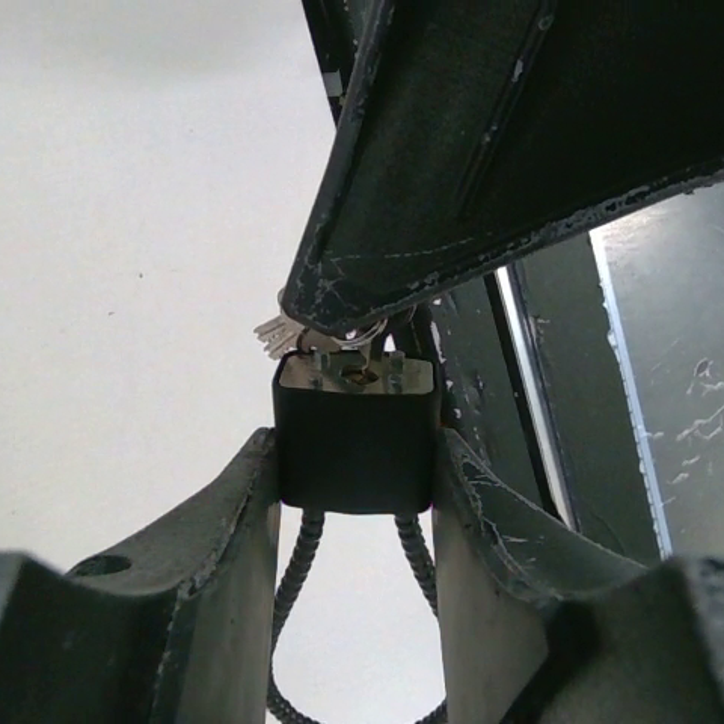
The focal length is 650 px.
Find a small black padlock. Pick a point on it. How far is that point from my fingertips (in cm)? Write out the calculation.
Where the fingertips would meet: at (360, 440), depth ≈ 14.9 cm
Small black padlock: at (355, 406), depth ≈ 12.9 cm
Ahead = object depth - fingertip depth = 12.9 - 14.9 = -2.0 cm
Right of the fingertips ≈ -0.1 cm
Down from the fingertips ≈ -0.9 cm
Distance = sqrt(ahead^2 + right^2 + down^2) = sqrt((-2.0)^2 + (-0.1)^2 + (-0.9)^2) = 2.2 cm
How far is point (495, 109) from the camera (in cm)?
10.1
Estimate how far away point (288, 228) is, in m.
0.33
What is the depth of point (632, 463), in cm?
41.9
